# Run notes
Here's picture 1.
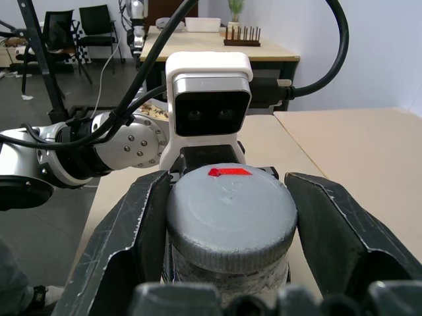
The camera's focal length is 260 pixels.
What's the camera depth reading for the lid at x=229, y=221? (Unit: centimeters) 8.2
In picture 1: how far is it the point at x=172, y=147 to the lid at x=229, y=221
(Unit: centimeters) 9.6
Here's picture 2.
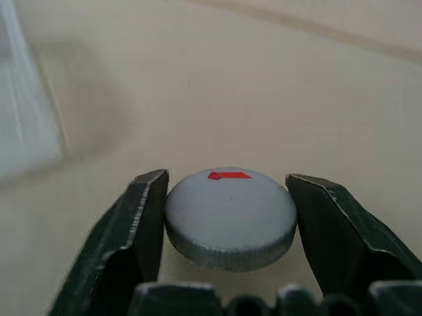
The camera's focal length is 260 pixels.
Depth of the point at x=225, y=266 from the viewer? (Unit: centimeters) 7.1
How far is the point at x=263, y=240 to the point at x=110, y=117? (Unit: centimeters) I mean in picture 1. 14.9
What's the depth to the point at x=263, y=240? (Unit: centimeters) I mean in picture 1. 7.6
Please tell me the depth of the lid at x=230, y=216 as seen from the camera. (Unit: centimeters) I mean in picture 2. 7.9
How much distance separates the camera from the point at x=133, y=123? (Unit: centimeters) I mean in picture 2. 15.5
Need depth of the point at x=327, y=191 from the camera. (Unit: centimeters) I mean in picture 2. 7.2
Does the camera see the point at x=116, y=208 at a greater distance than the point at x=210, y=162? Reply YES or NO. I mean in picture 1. NO
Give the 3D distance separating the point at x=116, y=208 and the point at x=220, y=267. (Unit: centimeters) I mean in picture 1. 3.3
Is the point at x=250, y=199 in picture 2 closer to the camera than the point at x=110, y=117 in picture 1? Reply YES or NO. YES
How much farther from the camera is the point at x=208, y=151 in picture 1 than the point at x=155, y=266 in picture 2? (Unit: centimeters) 9.6
